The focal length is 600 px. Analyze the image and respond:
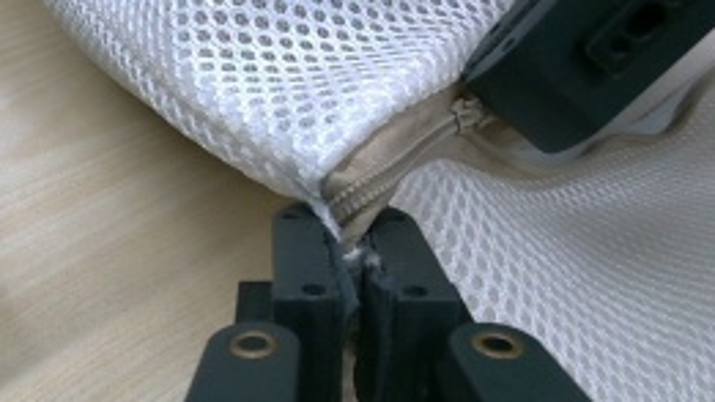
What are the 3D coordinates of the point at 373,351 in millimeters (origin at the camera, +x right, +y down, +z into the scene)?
(2, 21, 82)

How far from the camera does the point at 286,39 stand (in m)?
0.121

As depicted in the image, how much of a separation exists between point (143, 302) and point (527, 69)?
111 mm

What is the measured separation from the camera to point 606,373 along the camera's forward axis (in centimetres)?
14.7

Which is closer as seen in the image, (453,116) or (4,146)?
(453,116)

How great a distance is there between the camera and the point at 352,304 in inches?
3.31

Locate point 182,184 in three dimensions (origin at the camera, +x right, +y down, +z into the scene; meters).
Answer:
(-0.057, -0.005, 0.186)

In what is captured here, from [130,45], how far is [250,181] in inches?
2.63

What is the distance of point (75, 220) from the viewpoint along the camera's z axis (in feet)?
0.556

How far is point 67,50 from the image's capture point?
223 millimetres

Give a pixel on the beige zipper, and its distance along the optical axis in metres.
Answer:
(387, 170), 0.105 metres

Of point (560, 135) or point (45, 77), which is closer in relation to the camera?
point (560, 135)

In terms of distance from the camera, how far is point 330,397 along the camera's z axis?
0.079 metres

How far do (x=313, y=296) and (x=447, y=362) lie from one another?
0.019 m

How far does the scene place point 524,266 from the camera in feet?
0.532

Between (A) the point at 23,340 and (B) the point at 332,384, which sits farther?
(A) the point at 23,340

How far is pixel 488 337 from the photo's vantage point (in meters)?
0.073

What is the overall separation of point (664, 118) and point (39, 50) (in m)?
0.234
